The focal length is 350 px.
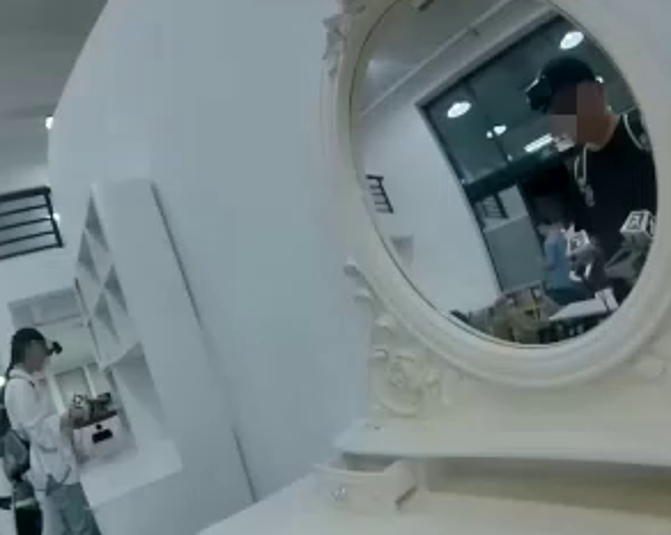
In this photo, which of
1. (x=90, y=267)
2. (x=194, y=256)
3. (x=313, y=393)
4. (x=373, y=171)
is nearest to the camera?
(x=373, y=171)

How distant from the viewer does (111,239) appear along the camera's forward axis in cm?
112.4

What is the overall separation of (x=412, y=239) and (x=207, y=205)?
686 millimetres

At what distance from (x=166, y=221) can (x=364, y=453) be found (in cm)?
113.6

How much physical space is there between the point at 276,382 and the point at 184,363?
1.287 feet

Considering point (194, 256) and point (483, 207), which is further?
point (194, 256)

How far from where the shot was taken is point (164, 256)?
1.239 meters

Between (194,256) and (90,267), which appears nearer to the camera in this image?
(194,256)

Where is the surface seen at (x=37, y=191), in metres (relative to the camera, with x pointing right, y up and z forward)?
(-2.985, 1.088, 2.975)

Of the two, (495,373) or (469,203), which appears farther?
(469,203)

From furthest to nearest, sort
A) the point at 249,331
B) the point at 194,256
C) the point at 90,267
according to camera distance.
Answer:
the point at 90,267
the point at 194,256
the point at 249,331

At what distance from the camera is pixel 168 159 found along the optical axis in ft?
4.041

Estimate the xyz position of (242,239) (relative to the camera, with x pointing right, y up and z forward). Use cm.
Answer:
(-25.6, 8.6, 101.4)

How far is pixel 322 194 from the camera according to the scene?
78.1cm

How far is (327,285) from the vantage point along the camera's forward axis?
2.718ft

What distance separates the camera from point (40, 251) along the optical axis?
272.6 cm

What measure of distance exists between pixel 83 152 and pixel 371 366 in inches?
88.24

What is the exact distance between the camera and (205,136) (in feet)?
3.461

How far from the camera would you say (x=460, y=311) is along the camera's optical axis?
2.087ft

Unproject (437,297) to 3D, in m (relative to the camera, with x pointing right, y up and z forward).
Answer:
(0.179, -0.047, 0.662)

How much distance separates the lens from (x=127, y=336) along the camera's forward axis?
114.3 centimetres

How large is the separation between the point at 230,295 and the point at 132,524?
0.850 metres

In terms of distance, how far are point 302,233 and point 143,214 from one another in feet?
2.466
